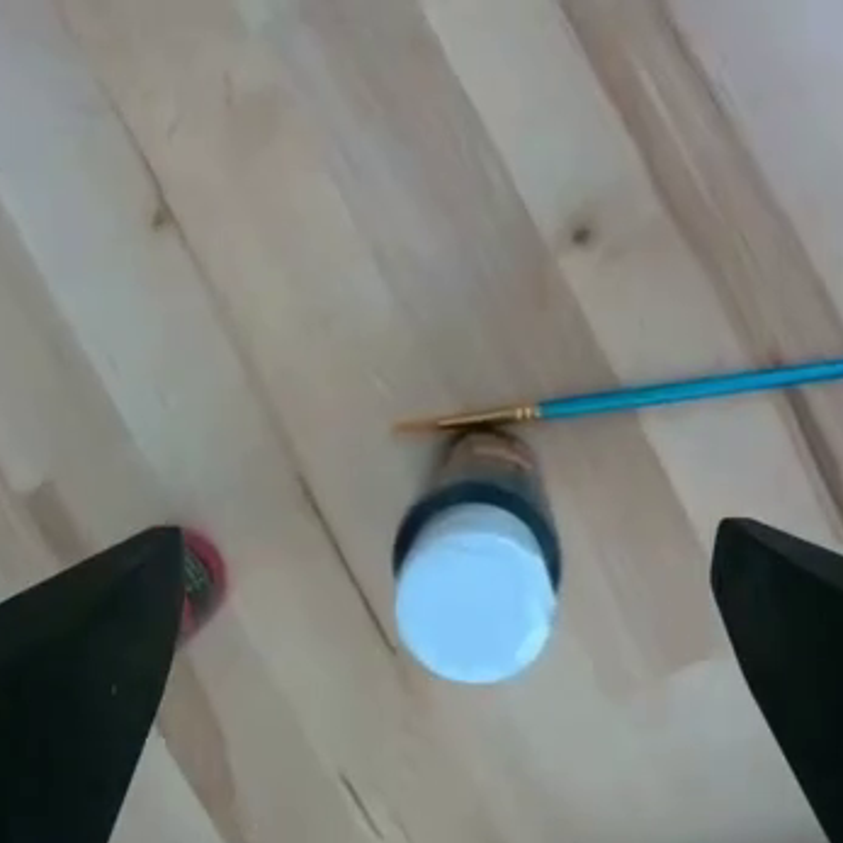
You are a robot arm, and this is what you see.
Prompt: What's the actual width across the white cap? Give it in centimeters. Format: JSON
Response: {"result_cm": 2.6}

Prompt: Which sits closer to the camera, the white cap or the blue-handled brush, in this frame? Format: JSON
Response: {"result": "white cap"}

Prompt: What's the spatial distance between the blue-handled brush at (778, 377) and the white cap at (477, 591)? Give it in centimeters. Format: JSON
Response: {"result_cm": 12.8}

